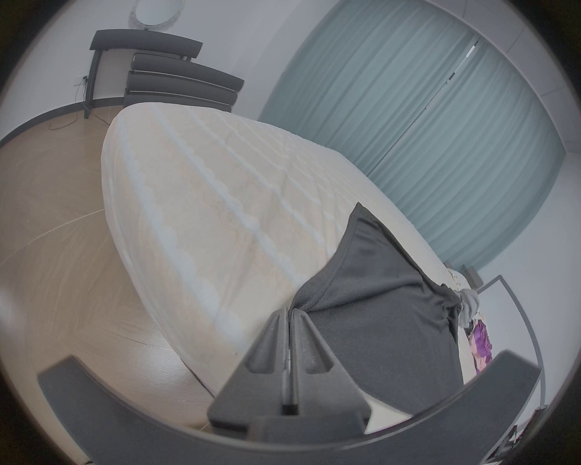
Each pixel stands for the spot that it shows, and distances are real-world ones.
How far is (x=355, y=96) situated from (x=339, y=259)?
185.8 cm

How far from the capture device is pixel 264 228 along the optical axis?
16.7 cm

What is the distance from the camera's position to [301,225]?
204 mm

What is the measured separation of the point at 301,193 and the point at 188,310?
23.0 cm

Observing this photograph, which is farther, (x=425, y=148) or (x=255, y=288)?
(x=425, y=148)

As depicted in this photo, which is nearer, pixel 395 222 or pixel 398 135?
pixel 395 222

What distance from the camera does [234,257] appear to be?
12.8 centimetres

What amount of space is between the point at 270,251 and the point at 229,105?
2.120 m

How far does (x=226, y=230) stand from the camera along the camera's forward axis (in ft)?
0.458

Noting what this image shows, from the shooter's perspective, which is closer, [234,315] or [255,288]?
[234,315]

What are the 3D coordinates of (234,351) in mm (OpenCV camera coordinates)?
(-38, 83, 89)

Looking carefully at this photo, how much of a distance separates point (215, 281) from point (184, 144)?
0.669 ft

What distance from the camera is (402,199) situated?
53.12 inches

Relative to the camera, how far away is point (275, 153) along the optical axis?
0.332 metres

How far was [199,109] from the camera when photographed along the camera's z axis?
0.957ft

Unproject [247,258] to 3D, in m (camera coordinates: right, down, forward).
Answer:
(-0.038, 0.023, 0.134)

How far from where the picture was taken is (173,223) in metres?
0.116

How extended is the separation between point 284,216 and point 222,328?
14.1cm

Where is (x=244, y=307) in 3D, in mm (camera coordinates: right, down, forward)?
(-34, 56, 108)

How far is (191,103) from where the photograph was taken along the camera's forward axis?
114.7cm

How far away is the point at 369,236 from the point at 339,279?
18.9 centimetres

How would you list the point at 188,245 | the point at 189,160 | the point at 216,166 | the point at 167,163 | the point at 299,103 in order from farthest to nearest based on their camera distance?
the point at 299,103 > the point at 216,166 > the point at 189,160 > the point at 167,163 > the point at 188,245

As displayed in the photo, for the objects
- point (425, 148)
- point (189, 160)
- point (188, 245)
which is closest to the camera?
point (188, 245)
